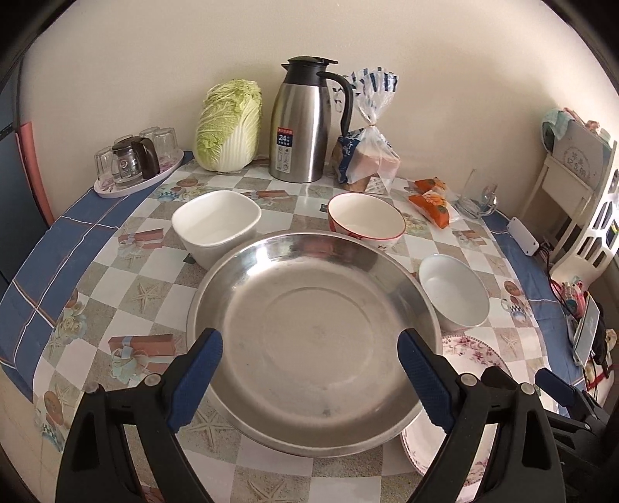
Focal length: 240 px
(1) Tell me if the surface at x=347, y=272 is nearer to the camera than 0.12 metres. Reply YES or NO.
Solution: NO
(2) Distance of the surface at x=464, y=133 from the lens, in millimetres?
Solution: 463 millimetres
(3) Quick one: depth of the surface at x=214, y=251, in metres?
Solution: 0.253 metres
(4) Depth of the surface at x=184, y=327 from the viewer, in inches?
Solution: 9.2 inches
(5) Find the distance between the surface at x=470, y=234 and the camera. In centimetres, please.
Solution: 44.1 centimetres
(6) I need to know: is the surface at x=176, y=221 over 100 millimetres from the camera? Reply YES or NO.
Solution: YES
